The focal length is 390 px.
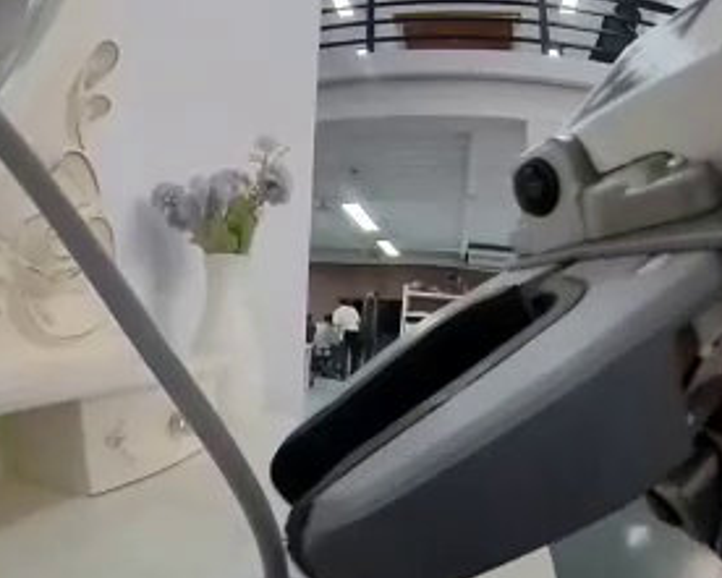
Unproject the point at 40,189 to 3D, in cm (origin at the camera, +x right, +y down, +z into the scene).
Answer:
(-4.8, -1.9, 5.2)

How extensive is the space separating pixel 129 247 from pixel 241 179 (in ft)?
0.51

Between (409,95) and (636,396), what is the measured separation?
3.33 m

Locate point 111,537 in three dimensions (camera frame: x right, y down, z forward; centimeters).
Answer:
(-14.9, 13.7, 17.0)

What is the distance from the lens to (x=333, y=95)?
3.20 metres

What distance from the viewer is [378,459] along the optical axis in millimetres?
84

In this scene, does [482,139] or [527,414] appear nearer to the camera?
[527,414]

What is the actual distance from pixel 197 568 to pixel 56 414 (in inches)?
6.40

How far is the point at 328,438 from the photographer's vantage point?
4.68 inches

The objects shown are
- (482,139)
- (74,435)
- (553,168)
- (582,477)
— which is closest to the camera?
(582,477)

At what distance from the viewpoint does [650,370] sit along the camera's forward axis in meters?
0.08

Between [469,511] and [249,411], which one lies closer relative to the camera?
[469,511]

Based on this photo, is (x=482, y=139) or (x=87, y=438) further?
(x=482, y=139)

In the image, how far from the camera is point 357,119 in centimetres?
321.6

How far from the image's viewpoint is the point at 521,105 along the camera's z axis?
2.85 metres

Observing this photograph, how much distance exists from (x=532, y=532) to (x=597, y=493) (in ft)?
0.06

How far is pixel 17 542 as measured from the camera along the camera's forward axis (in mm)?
146

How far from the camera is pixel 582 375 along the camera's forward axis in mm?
76

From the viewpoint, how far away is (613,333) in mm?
80

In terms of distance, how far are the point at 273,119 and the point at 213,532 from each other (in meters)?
0.84

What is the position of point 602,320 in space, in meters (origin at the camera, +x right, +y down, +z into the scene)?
(0.055, 0.004, 0.086)

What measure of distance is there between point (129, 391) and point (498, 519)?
0.27 meters

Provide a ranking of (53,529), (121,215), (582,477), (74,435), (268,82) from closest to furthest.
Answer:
(582,477), (53,529), (74,435), (121,215), (268,82)
